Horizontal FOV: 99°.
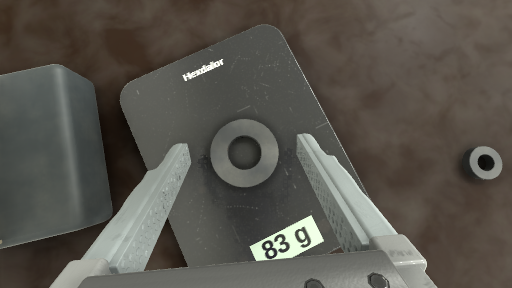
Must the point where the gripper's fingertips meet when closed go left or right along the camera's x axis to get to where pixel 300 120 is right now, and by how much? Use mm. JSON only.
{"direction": "right", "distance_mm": 51}

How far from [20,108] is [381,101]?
12.68 inches

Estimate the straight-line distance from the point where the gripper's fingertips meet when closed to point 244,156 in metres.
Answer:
0.034

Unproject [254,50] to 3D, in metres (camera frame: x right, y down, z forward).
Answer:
(-0.001, -0.091, 0.214)

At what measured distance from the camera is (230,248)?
0.191 meters

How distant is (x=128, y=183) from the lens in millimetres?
215

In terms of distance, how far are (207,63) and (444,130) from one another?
246 millimetres

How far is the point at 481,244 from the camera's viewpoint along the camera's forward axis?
0.691 feet

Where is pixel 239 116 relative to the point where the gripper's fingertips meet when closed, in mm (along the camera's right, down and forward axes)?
(-6, -29, 38)

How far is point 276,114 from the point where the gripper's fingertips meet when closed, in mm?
57

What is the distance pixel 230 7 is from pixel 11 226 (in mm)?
271

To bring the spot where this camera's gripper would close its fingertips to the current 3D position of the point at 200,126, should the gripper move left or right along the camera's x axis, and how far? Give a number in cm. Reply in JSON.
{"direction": "left", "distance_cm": 4.2}

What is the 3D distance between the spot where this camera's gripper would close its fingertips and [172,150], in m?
0.050

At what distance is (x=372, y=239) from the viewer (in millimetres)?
74

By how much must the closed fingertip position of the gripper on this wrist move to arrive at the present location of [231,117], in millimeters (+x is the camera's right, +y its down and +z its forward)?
(-13, -28, 38)

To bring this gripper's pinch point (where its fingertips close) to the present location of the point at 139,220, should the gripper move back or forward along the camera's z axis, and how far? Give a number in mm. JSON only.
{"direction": "back", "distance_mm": 76}

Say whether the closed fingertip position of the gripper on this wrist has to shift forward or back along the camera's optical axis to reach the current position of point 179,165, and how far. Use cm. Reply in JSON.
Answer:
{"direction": "back", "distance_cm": 2.7}

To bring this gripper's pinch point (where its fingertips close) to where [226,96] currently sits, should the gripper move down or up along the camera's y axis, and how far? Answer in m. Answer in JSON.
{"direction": "up", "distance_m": 0.048}

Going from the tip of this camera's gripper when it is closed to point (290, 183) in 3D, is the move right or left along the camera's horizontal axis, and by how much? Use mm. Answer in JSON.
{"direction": "right", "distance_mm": 41}

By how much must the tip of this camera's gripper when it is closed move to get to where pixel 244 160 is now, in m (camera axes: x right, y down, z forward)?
(-0.001, 0.011, 0.033)
